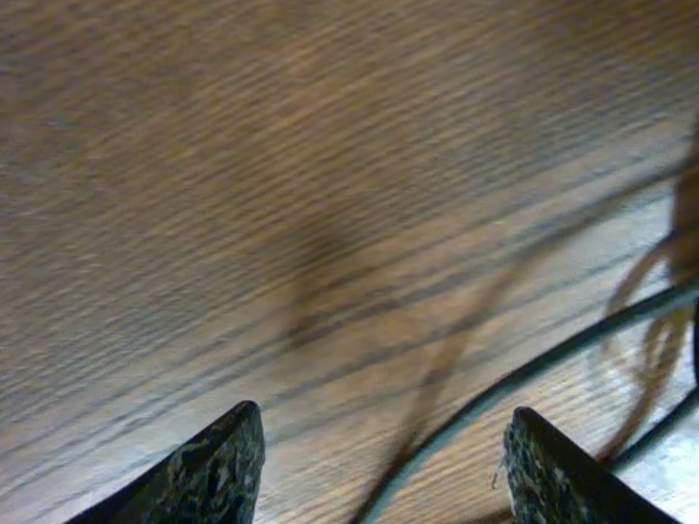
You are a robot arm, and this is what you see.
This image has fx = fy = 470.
Distance from the spot at (692, 469) to the spot at (176, 463)?
1: 26 cm 2: 13 cm 3: 4 cm 4: 7 cm

2

Camera-to-spot at (328, 417) range?
1: 5 cm 2: 8 cm 3: 12 cm 4: 3 cm

3

How far does the spot at (12, 360) lie from the point of view of this shot?
1: 11 cm 2: 5 cm 3: 3 cm

1

Q: distance between the spot at (676, 425) and the spot at (12, 360)?
1: 10 cm 2: 28 cm 3: 17 cm 4: 47 cm

3

Say the depth of the spot at (590, 399).
1: 12 cm 2: 20 cm 3: 7 cm

1

what's the real distance the spot at (328, 417) to the spot at (590, 399)
1: 20 cm 2: 12 cm 3: 7 cm 4: 35 cm

3

Judge whether the spot at (692, 469) lies more than 6 cm away from the camera.
1: Yes 2: No

1

